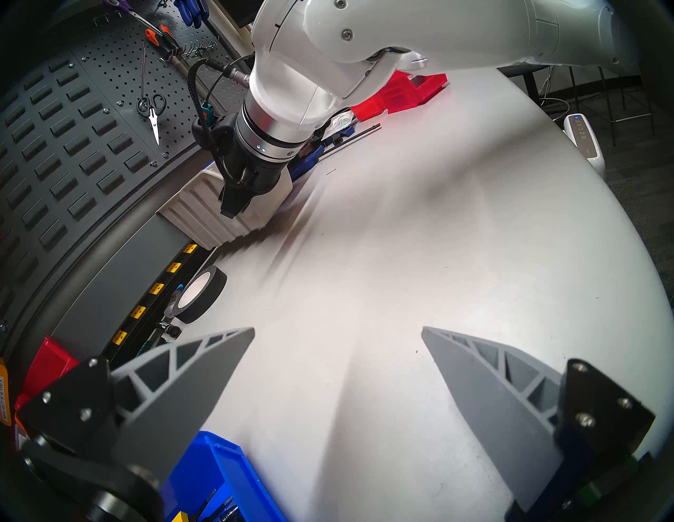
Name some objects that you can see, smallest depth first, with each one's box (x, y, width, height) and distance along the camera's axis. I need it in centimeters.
- blue plastic bin: [160, 431, 126, 91]; 15.2 cm
- black tape roll: [172, 266, 55, 57]; 38.9 cm
- beige plastic bin: [158, 162, 134, 87]; 43.9 cm
- scissors: [136, 42, 31, 103]; 46.3 cm
- orange-handled pliers: [145, 24, 38, 37]; 50.8 cm
- red plastic bin: [378, 71, 69, 43]; 53.2 cm
- red plastic bin: [351, 93, 35, 29]; 65.7 cm

